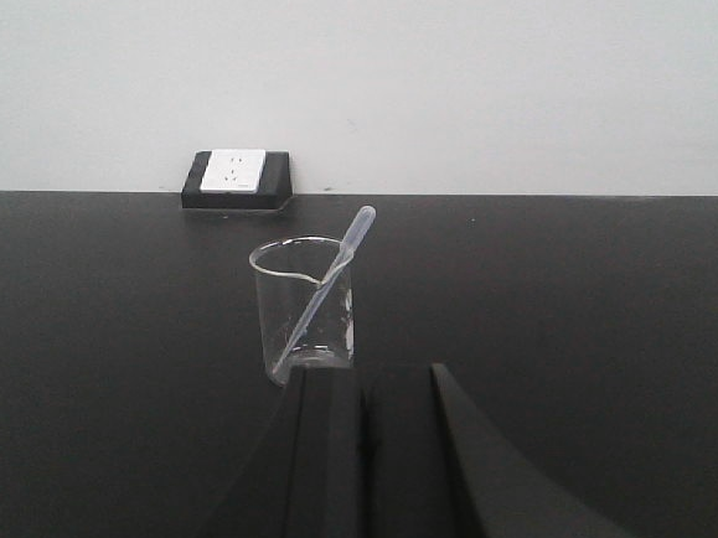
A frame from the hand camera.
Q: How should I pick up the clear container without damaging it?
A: Grip its sides gently, keeping it upright.
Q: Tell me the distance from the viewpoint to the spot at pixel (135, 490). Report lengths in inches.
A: approximately 14.3 in
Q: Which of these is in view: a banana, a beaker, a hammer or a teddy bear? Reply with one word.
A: Beaker
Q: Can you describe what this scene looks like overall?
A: A clear beaker with a translucent, slender tool leaning in it stands on a dark tabletop. Behind it, near a plain pale wall, is a black block with a white panel that looks like power outlets. Dark gripper fingers reach in from the bottom of the view.
